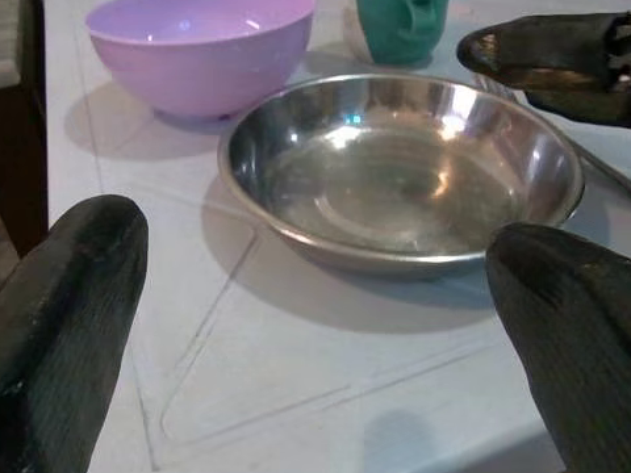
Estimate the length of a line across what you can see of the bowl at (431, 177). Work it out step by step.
True size ≈ 15.1 cm
Edges: (219, 159), (582, 191)
Size in pixels = sqrt((582 - 219)^2 + (191 - 159)^2) = 364 px
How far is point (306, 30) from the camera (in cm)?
30.7
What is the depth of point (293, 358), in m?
0.191
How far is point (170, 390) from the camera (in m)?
0.181
